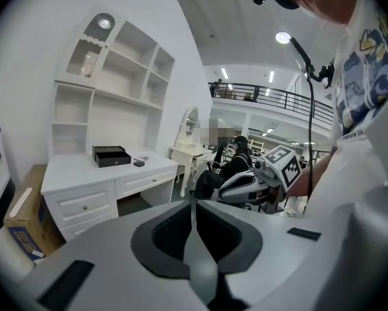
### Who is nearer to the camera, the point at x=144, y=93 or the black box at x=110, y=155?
The black box at x=110, y=155.

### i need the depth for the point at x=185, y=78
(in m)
1.454 m.

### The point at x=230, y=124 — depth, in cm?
456.2 cm.

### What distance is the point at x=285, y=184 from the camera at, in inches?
6.7 in.

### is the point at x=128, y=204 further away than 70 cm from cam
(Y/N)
Y.

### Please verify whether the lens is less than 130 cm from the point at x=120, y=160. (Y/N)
Y.

